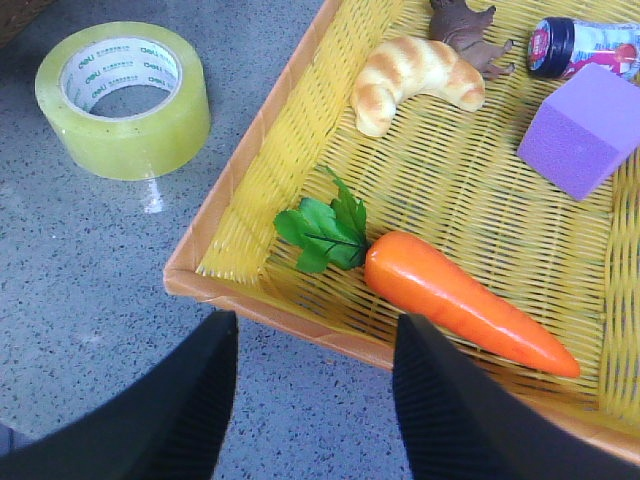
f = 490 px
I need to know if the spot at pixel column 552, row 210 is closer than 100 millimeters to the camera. no
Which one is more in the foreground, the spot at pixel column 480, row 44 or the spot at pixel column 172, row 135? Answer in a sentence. It's the spot at pixel column 172, row 135.
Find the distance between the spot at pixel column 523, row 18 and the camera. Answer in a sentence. The depth is 450 millimeters.
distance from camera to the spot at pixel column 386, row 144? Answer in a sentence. That's 377 millimeters.
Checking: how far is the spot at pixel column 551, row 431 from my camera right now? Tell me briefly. 70 millimeters from the camera.
